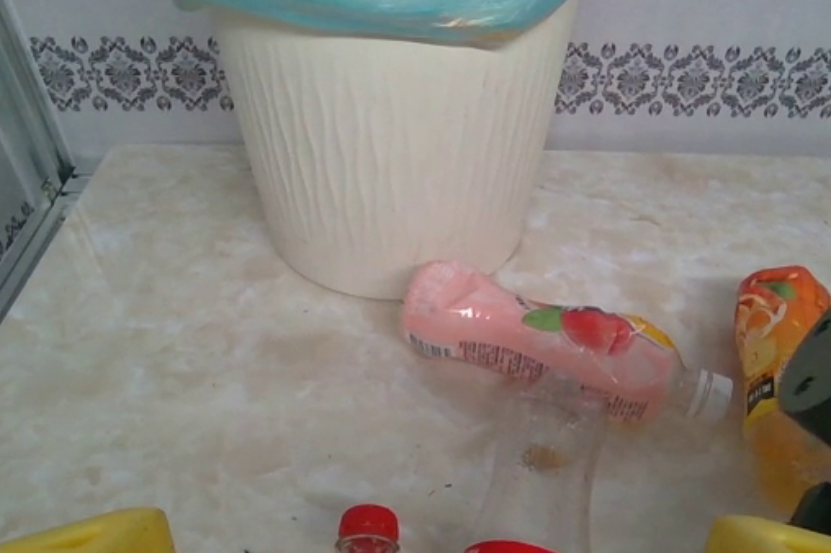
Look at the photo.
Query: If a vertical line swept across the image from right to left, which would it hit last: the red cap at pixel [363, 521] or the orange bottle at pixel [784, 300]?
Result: the red cap
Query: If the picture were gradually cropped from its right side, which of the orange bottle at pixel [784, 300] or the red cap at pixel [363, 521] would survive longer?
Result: the red cap
